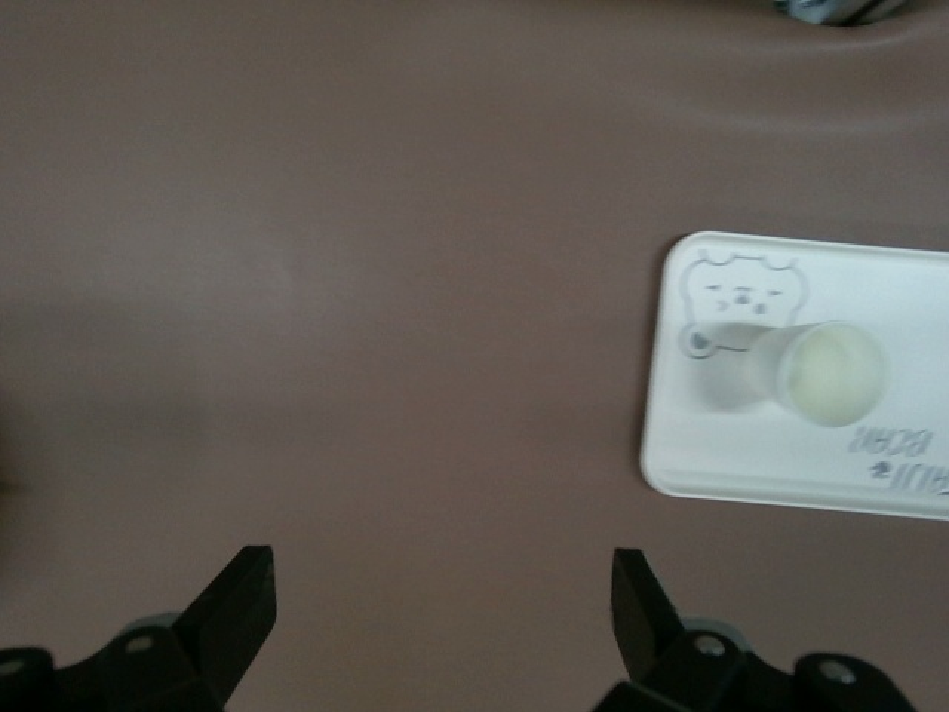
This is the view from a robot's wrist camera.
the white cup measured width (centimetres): 7.7
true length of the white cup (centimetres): 11.3
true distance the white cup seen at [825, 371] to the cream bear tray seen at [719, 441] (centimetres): 9.8
